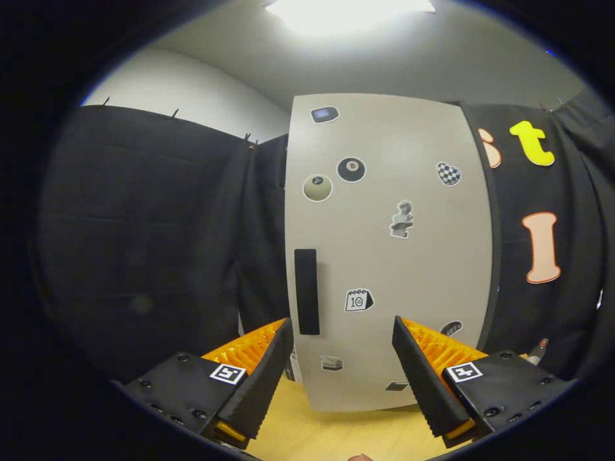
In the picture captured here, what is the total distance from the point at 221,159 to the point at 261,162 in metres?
0.247

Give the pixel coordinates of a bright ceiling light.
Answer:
(348, 12)

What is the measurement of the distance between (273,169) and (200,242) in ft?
1.970

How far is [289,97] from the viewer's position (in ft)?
6.579

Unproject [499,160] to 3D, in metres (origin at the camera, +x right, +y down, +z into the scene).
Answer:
(0.710, -0.332, 0.509)

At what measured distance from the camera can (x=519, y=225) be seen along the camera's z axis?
0.462 metres

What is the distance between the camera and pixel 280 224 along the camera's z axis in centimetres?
105.4

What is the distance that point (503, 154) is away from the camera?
0.494 metres

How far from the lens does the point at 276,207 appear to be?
3.546ft

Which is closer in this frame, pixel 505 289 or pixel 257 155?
pixel 505 289

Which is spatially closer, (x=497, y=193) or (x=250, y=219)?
(x=497, y=193)

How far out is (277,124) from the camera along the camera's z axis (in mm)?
2088

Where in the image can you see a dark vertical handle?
[306,291]

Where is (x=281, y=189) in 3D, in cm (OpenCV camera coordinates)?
(-14.1, -24.4, 108.6)

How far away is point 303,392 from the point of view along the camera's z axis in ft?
1.536

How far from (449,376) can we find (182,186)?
1.169 m

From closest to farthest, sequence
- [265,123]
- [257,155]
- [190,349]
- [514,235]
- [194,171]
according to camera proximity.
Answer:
[514,235] < [190,349] < [194,171] < [257,155] < [265,123]

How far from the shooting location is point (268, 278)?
1035 mm

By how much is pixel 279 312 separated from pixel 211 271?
1.366 feet
